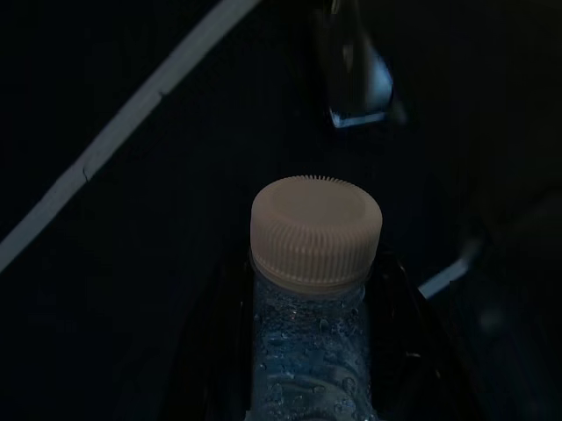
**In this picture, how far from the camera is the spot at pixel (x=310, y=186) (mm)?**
Roughly 86 millimeters

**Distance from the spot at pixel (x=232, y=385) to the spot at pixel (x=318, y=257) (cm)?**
Roughly 2.9 centimeters

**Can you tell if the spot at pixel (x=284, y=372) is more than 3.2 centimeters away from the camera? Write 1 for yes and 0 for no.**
1

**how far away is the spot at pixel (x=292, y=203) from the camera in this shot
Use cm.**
Roughly 7.7 centimeters

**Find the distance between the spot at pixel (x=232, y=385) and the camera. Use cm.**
Roughly 6.7 centimeters

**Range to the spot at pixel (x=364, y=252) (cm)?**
Roughly 7.2 centimeters

